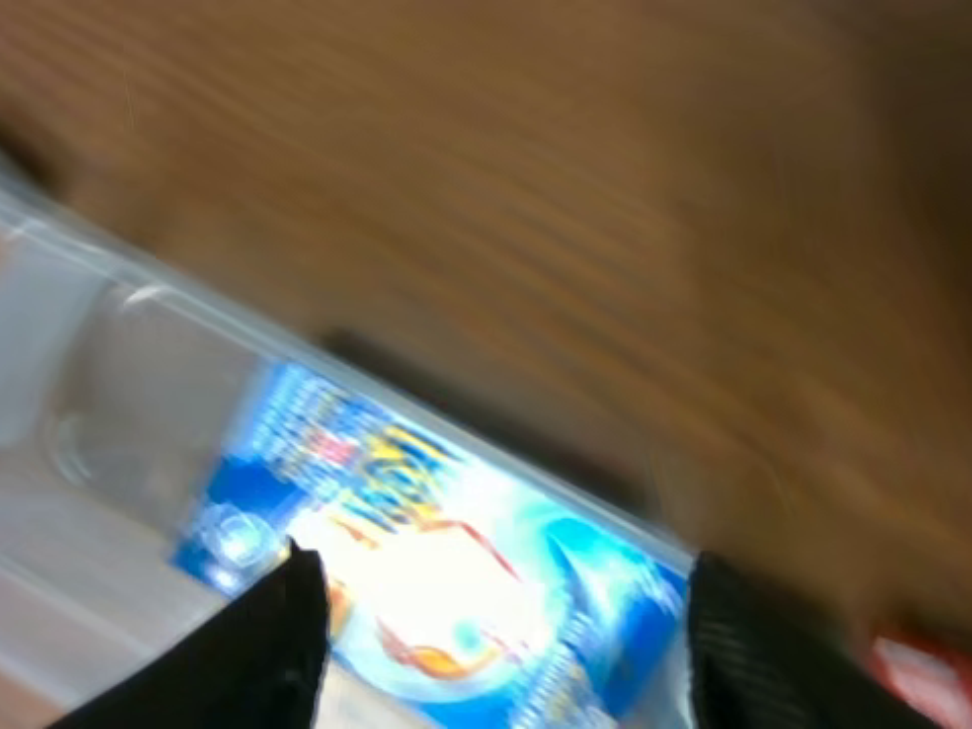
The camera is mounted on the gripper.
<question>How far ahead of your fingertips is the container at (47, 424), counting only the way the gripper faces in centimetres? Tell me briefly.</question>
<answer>19.5 centimeters in the pointing direction.</answer>
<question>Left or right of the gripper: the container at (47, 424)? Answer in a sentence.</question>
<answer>Pretty sure it's left.</answer>
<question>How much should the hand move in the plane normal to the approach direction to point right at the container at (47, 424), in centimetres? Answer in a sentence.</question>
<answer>Go 21.9 centimeters left and 8.4 centimeters down.</answer>
